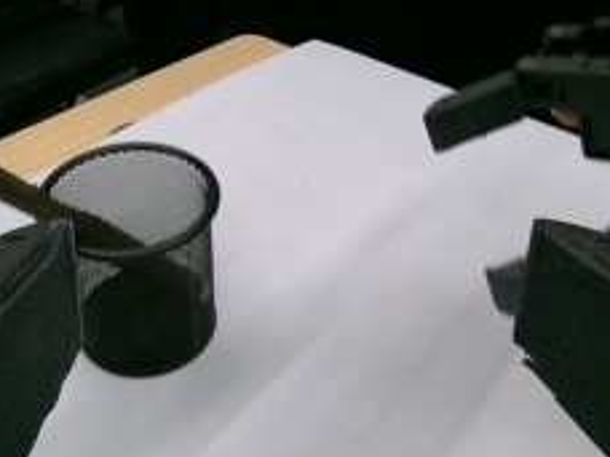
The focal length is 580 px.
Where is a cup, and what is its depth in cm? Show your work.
Position in the image: (143, 185)
Edge pixels: (120, 144), (175, 367)
Apparent size = √((175 − 120)² + (367 − 144)²) = 230 px
True size ≈ 12.7 cm
Depth = focal length × true size ÷ apparent size = 580 × 12.7 ÷ 230 = 32.0 cm
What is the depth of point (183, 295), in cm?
29.7
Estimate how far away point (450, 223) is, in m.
0.432
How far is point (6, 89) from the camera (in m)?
1.004
